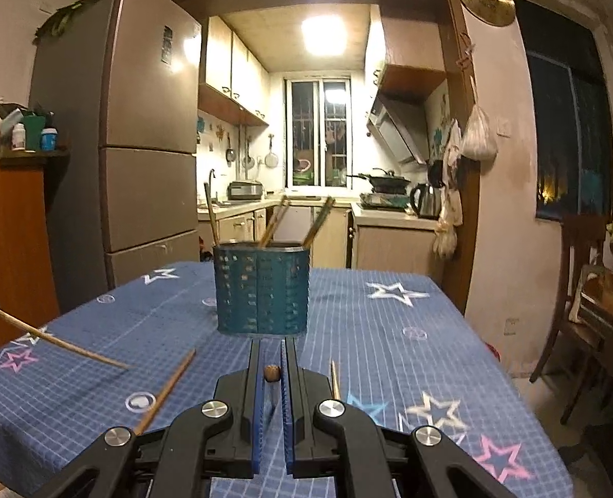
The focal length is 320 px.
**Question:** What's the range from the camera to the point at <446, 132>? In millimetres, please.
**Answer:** 1695 mm

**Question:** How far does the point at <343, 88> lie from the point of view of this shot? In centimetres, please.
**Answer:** 341.9 cm

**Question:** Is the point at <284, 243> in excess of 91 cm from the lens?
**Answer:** no

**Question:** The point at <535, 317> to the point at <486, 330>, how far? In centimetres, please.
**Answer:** 33.7 cm

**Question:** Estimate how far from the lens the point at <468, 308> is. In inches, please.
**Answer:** 55.8 in

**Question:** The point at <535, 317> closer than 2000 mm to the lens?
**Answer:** yes

